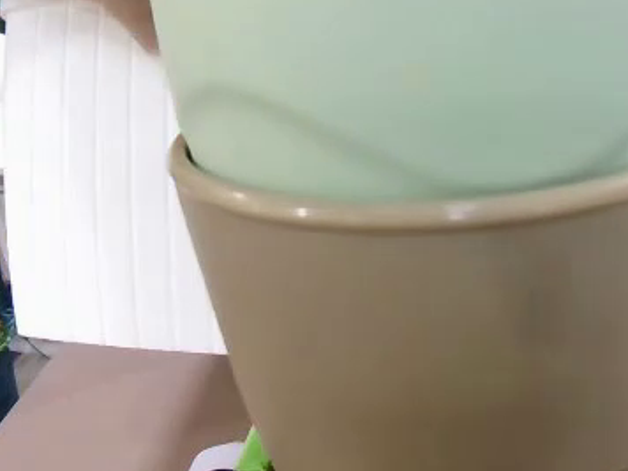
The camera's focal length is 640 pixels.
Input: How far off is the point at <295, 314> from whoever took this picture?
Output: 7.3 cm
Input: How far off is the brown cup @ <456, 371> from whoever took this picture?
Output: 7.0 cm
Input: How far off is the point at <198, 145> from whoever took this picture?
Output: 7.7 cm
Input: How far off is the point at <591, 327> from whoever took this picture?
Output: 6.7 cm
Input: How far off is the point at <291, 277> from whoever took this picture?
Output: 7.0 cm
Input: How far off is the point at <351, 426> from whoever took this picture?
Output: 7.8 cm
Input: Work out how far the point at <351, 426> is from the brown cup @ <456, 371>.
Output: 1.7 cm
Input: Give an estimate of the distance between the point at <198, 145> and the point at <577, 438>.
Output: 6.1 cm
